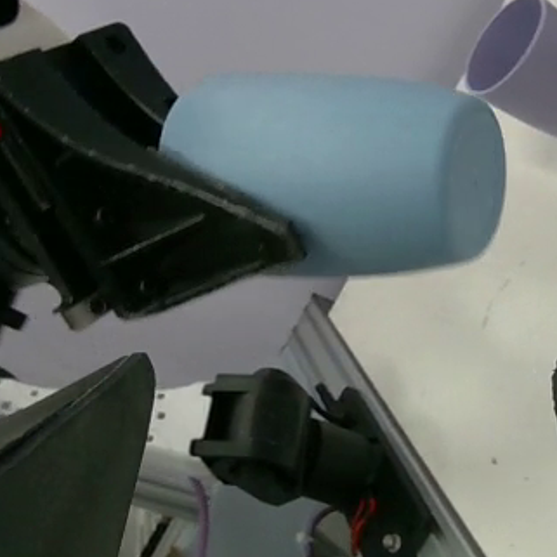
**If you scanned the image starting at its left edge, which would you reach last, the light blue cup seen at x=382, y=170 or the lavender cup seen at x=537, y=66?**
the lavender cup

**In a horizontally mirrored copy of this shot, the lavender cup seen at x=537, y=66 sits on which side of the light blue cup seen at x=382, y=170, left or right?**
left

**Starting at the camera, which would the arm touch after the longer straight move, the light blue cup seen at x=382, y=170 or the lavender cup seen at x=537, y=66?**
the lavender cup

